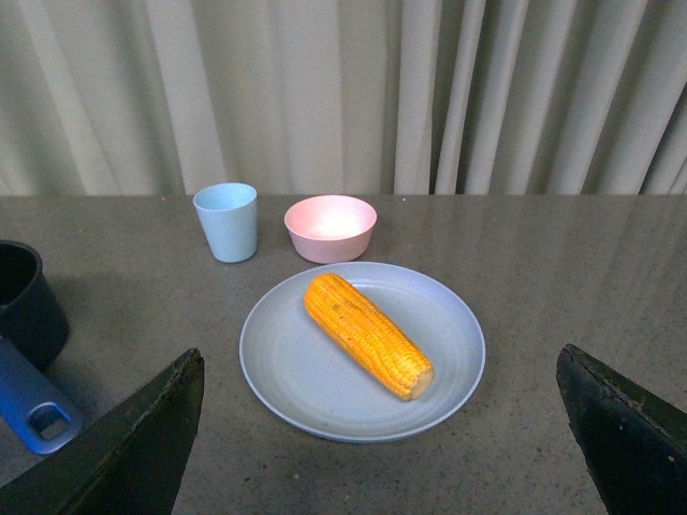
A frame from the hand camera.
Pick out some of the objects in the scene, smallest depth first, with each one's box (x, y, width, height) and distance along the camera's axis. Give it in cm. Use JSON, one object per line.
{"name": "yellow corn cob", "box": [304, 273, 130, 127], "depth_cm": 37.7}
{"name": "black pan with blue handle", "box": [0, 240, 84, 215], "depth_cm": 38.2}
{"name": "light gray plate", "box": [239, 262, 246, 181], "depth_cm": 38.6}
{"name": "light blue cup", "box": [193, 182, 65, 81], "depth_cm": 49.4}
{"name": "pink bowl", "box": [284, 195, 93, 69], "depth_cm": 60.2}

